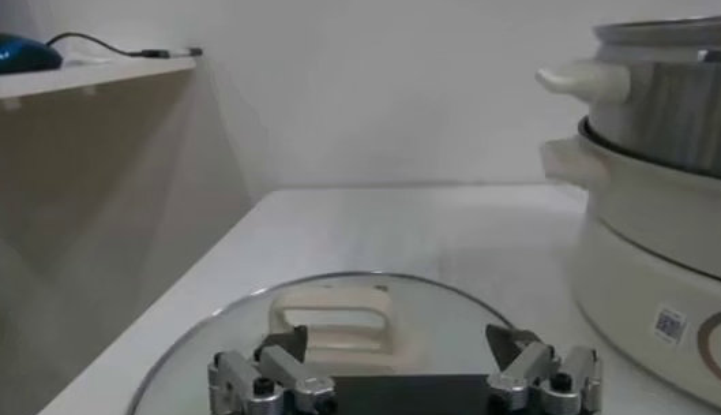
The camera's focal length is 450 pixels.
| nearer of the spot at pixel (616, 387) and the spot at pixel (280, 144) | the spot at pixel (616, 387) |
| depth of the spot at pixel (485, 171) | 673 mm |
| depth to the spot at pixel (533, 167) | 658 mm |
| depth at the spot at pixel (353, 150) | 694 mm |
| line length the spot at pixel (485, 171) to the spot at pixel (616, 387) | 424 mm |
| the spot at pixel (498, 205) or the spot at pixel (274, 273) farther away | the spot at pixel (498, 205) |
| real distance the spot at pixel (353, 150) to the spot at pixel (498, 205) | 233 mm |
